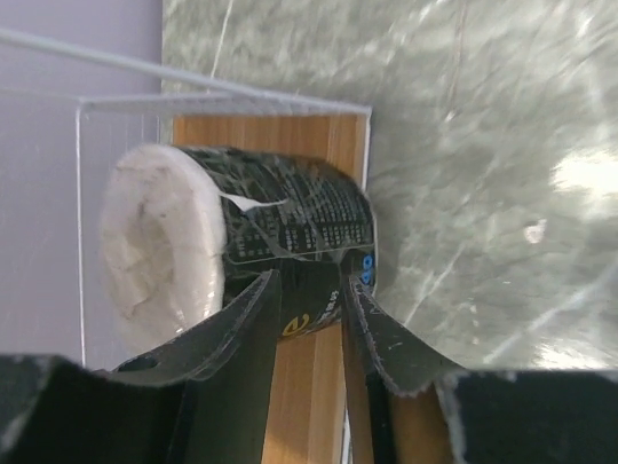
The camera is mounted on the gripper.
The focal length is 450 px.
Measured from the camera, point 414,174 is 23 cm away.
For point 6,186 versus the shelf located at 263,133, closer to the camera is the shelf located at 263,133.
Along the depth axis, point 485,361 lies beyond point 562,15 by 3 cm.
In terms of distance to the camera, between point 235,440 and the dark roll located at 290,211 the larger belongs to the dark roll located at 290,211.
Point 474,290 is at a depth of 21 cm.
